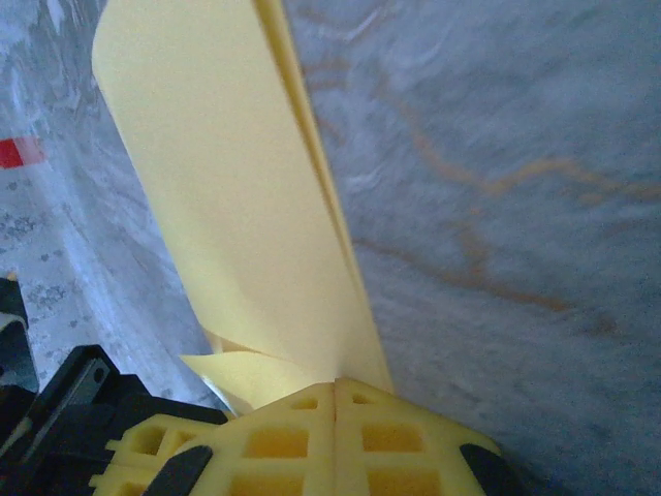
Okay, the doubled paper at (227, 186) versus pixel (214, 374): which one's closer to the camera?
the doubled paper at (227, 186)
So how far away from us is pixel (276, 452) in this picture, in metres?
0.073 metres
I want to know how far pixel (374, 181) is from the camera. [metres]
0.064 metres
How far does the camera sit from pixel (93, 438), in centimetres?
13.6 centimetres
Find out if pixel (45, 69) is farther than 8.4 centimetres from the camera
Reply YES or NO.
YES
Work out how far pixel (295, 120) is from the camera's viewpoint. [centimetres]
7.1 centimetres
